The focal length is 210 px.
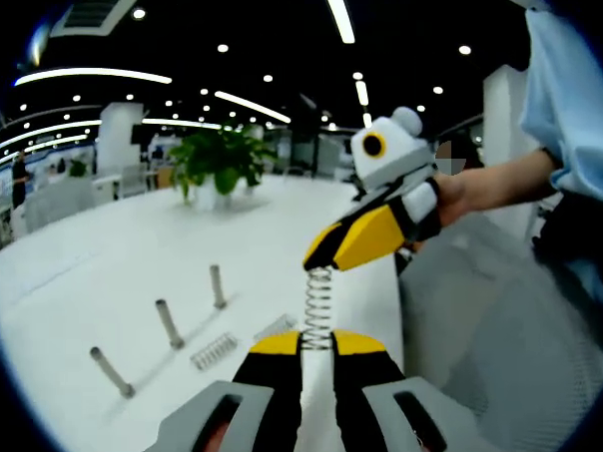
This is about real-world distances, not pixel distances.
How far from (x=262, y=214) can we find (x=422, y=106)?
504.4 cm

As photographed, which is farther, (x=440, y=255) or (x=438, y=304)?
(x=440, y=255)

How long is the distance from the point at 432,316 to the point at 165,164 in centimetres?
577.8

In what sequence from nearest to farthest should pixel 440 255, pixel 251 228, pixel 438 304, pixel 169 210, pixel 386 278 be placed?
pixel 438 304 < pixel 440 255 < pixel 386 278 < pixel 251 228 < pixel 169 210

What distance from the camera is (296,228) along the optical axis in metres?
0.541

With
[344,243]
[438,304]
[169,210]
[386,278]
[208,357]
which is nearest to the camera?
[344,243]

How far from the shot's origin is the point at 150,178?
121.20 inches

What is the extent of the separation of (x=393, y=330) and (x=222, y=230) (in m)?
0.425

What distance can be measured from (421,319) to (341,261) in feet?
0.623

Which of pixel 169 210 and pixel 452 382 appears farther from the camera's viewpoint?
pixel 169 210

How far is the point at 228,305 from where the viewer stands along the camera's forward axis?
24.4cm

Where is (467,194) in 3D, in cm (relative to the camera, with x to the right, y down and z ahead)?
(18.7, -3.8, 18.4)

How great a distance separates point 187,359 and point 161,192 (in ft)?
3.594

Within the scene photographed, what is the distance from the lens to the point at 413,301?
0.840 feet

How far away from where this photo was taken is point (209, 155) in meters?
0.560

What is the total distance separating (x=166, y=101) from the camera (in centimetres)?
400.7

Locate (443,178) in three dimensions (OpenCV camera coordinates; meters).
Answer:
(0.147, -0.051, 0.181)

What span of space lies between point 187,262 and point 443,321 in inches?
15.48

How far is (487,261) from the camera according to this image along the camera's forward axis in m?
0.171

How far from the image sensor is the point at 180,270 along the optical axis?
11.96 inches

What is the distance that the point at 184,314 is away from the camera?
21.4 centimetres

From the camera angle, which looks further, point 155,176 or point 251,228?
point 155,176

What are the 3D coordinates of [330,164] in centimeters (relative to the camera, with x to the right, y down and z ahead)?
(76.3, -162.9, 536.5)
